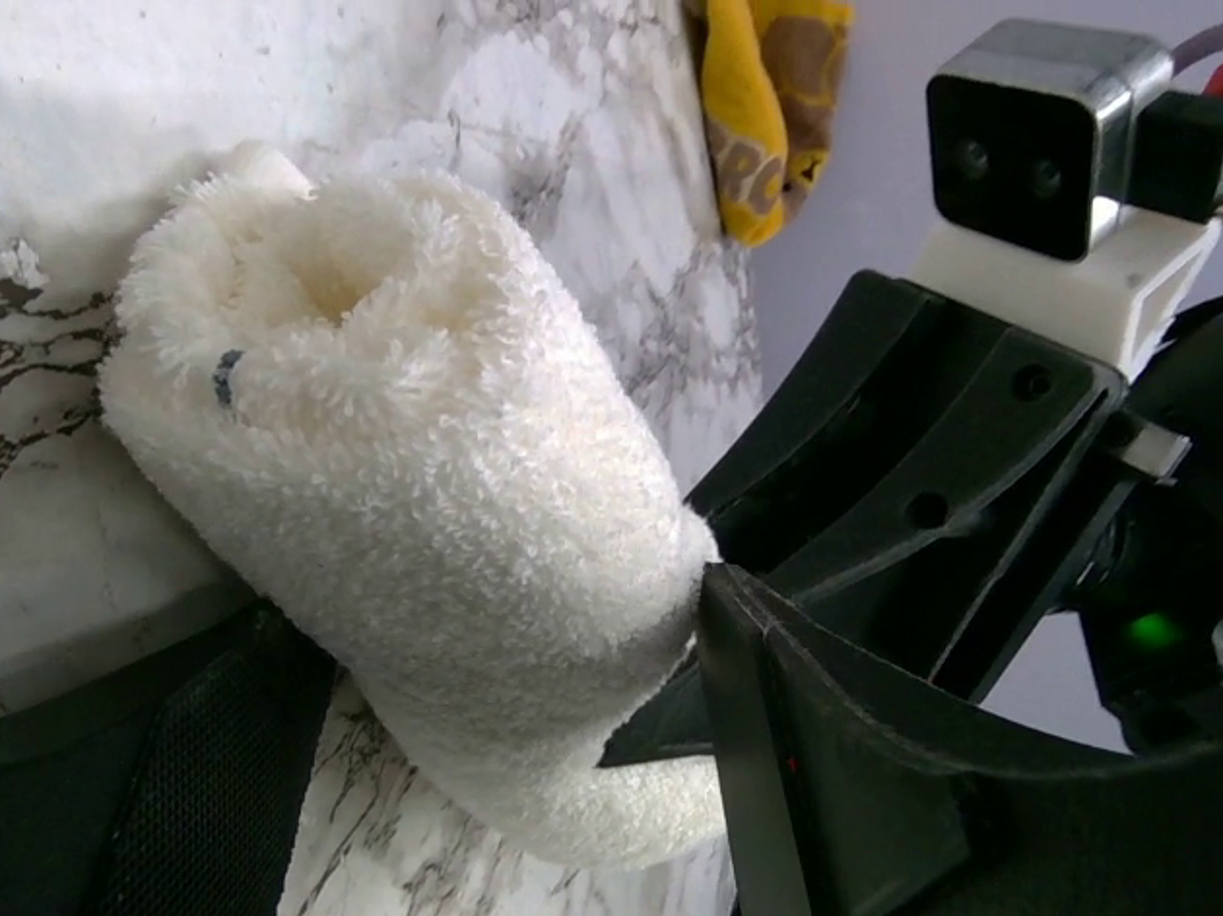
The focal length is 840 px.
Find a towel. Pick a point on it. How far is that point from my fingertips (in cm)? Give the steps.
Where the fingertips would meet: pixel (515, 581), depth ≈ 14.9 cm
Towel: pixel (369, 408), depth ≈ 8.8 cm
Ahead = object depth − fingertip depth = 8.8 − 14.9 = -6.1 cm
Right of the fingertips ≈ -1.2 cm
Down from the fingertips ≈ -2.6 cm
Straight-line distance = √(ahead² + right² + down²) = √((-6.1)² + (-1.2)² + (-2.6)²) = 6.7 cm
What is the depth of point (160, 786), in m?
0.079
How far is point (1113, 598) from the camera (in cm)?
24.9
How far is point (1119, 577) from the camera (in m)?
0.238
